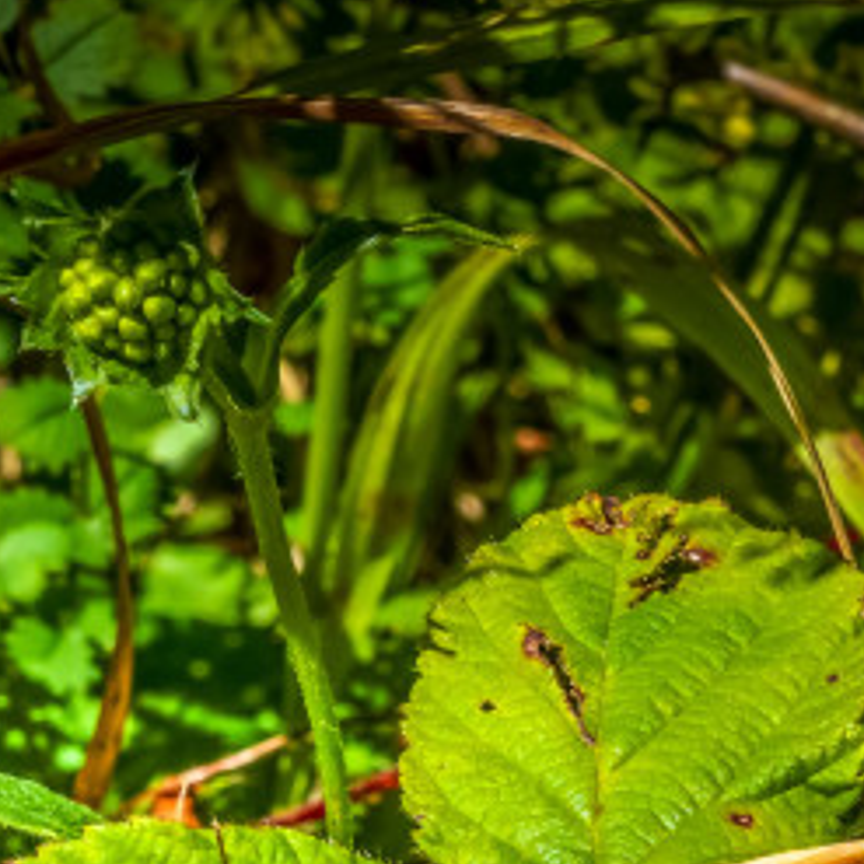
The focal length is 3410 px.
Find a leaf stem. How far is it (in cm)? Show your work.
Location: (292, 603)
Opposite edges: (222, 383), (351, 844)
Size in the image = √((351 − 222)² + (844 − 383)²) = 479 px
Actual size ≈ 3.0 cm
Depth = focal length × actual size ÷ size in the image = 3410 × 3.0 ÷ 479 = 21.4 cm
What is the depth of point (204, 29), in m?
0.328
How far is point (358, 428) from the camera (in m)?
0.322
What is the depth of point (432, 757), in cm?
21.6
